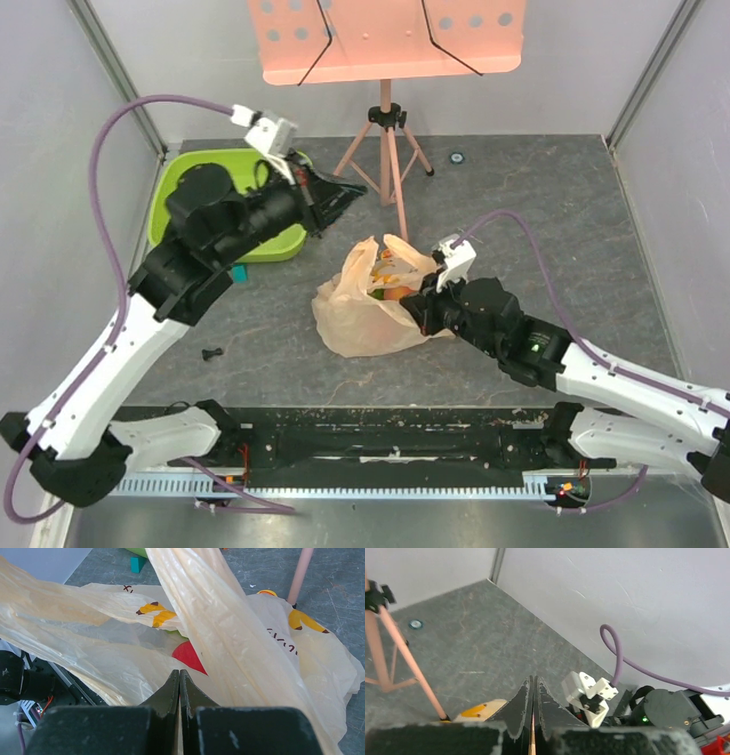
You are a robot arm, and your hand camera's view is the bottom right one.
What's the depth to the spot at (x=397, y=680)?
55.1 cm
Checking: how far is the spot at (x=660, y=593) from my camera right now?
67.9 cm
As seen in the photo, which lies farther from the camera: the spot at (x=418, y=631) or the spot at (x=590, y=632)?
the spot at (x=590, y=632)
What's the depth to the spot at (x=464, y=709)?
57.0 cm
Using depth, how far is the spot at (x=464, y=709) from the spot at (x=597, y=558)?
58.4 cm
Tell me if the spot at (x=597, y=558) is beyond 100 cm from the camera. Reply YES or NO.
NO
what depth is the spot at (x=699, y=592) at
62.5 cm
